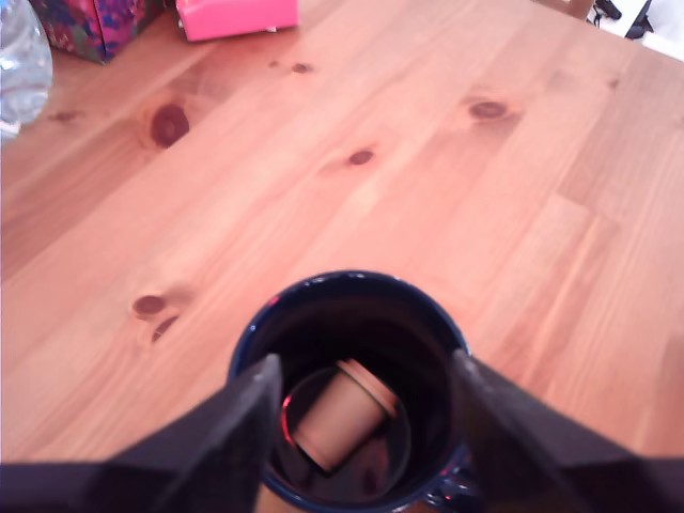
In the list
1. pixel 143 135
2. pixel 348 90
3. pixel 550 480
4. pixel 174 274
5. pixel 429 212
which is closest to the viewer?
pixel 550 480

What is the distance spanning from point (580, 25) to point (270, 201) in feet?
1.06

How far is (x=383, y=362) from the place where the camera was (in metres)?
0.22

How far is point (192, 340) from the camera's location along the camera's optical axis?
0.26 meters

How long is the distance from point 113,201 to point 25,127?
9.6cm

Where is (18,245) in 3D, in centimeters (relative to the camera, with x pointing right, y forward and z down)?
(-19.2, 28.5, -0.9)

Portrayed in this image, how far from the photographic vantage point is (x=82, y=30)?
0.35 meters

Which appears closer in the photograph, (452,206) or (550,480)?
(550,480)

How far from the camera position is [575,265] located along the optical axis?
0.972ft

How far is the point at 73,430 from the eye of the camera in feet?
0.77

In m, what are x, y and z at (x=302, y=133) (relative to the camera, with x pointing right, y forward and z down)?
(-0.030, 0.343, -0.091)

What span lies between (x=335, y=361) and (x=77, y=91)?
281mm

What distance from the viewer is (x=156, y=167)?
320 millimetres

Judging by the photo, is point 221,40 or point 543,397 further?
point 221,40

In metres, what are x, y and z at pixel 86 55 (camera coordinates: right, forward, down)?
(-0.195, 0.364, -0.155)

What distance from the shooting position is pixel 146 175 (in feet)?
1.04

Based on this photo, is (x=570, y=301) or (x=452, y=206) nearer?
(x=570, y=301)

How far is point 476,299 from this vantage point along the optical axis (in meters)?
0.28

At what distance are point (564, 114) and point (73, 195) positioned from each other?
1.141 ft

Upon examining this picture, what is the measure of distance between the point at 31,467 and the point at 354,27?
0.42m

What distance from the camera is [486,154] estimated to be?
34.0 centimetres

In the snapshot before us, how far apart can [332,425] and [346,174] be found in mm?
174

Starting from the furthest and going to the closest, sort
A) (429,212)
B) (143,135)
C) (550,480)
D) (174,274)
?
(143,135) → (429,212) → (174,274) → (550,480)
